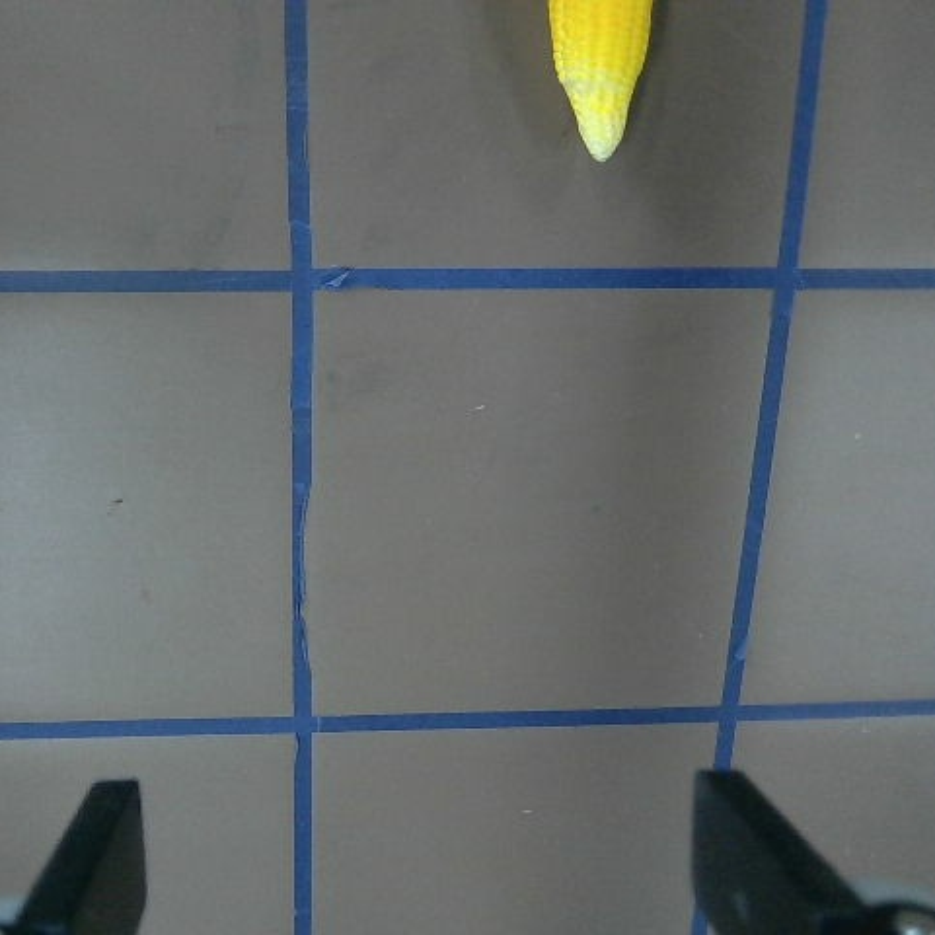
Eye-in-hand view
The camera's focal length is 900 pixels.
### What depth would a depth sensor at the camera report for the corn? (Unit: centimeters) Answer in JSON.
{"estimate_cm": 36.8}

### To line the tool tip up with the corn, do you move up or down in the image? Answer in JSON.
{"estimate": "up"}

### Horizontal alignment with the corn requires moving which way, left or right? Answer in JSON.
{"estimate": "right"}

